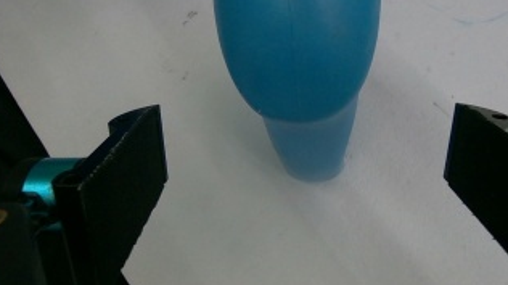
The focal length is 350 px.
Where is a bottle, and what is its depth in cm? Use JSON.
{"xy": [298, 29], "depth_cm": 9.8}
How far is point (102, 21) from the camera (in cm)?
32.1
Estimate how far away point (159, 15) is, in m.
0.31
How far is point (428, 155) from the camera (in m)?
0.24
